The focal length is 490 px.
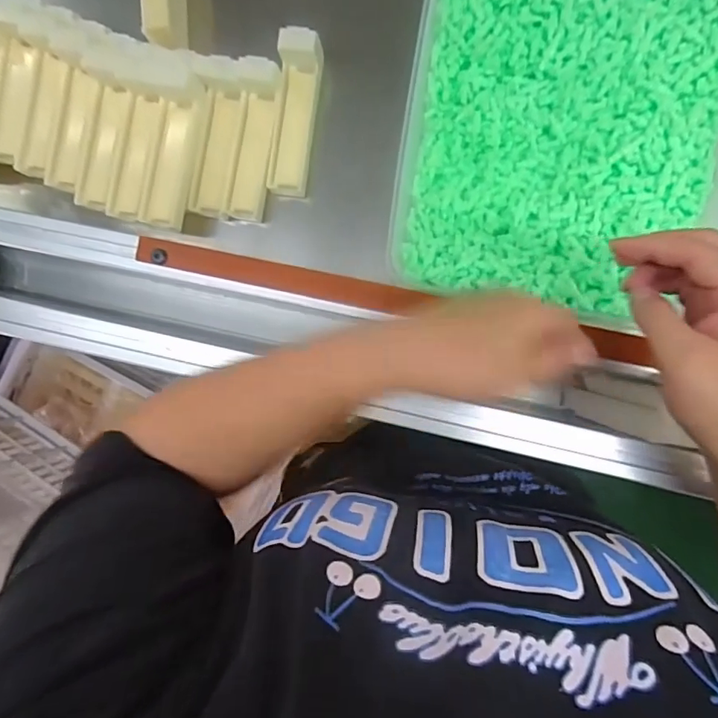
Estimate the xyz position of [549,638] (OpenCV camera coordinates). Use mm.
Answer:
(80, 118, 209)

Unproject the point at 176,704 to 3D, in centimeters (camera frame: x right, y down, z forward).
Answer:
(-6.0, 11.5, 16.4)

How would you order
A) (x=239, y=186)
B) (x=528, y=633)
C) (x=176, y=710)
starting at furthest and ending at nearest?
(x=239, y=186) → (x=528, y=633) → (x=176, y=710)

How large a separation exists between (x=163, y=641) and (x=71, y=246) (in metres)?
0.333

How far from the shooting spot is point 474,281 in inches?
16.45

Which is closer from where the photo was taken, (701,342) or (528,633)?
(528,633)

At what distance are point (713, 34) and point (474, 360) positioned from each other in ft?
1.073

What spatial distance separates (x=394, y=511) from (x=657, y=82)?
380 mm

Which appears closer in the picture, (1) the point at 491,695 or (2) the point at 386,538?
(1) the point at 491,695

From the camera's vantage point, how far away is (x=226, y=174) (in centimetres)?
49.2

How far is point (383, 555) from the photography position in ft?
0.759

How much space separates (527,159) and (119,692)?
1.473 ft

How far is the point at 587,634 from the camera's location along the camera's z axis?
0.213 metres

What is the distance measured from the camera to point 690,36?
0.373 m

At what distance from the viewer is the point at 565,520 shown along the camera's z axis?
280 mm

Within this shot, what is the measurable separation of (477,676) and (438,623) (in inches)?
1.05

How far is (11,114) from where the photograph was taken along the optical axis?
49.7cm

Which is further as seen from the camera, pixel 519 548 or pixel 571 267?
pixel 571 267

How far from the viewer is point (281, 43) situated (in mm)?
460

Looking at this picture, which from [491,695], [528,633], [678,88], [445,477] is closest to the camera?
[491,695]

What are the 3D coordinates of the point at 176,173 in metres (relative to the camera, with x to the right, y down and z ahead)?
(-0.175, -0.178, 0.476)

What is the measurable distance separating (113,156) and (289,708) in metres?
0.498

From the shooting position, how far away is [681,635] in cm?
21.0
